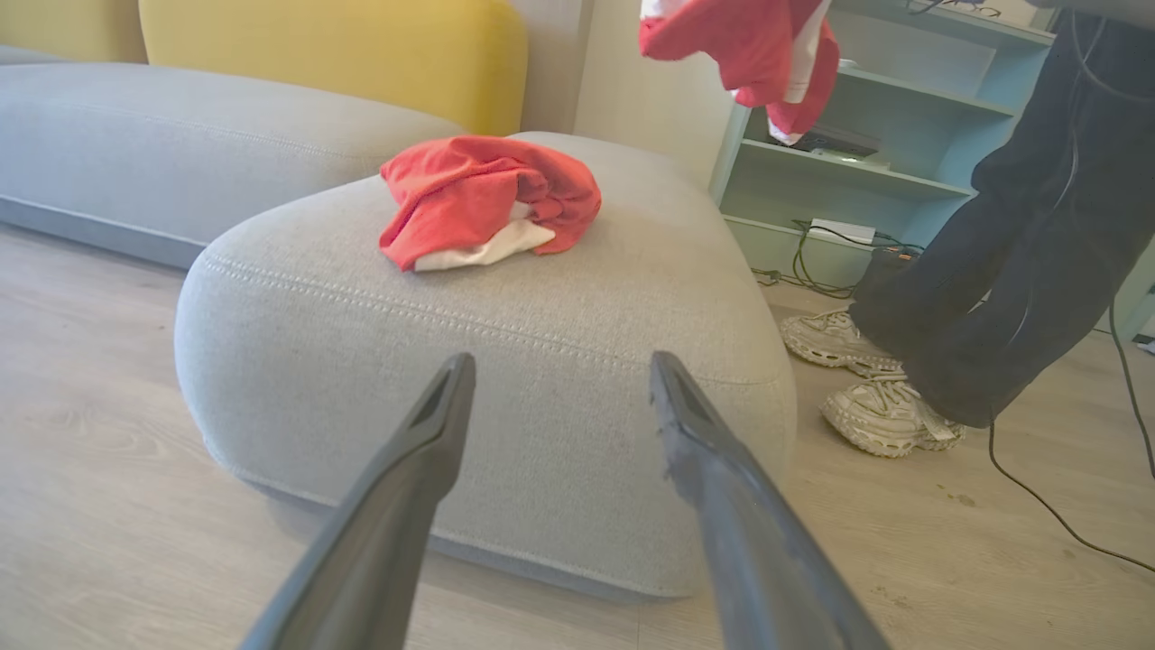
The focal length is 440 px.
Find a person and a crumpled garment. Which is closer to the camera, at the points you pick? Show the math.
Person: at (992, 271), depth ≈ 74.4 cm
Crumpled garment: at (477, 194), depth ≈ 35.2 cm
Comparison: 35.2 < 74.4
Closer: crumpled garment
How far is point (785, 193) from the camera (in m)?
1.582
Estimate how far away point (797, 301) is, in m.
1.428
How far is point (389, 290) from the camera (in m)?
0.350
